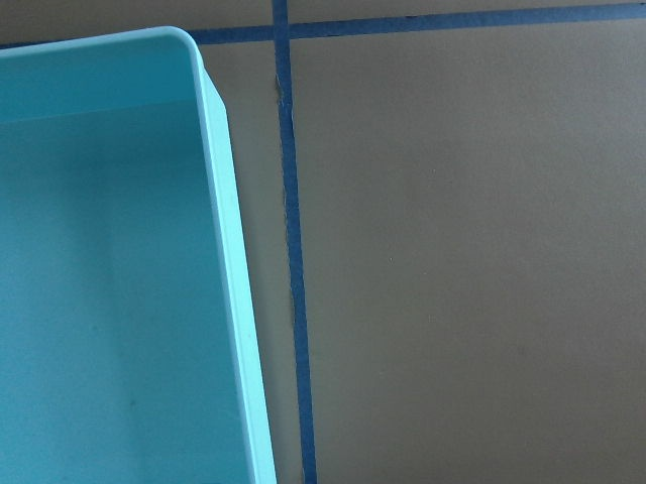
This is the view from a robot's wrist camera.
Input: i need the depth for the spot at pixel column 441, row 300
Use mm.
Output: About 337 mm
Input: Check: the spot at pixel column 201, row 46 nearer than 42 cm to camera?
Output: Yes
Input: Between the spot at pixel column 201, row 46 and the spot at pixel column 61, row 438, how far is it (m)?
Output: About 0.30 m
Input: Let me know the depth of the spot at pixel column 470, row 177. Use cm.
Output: About 33 cm
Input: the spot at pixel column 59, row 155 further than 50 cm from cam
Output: No
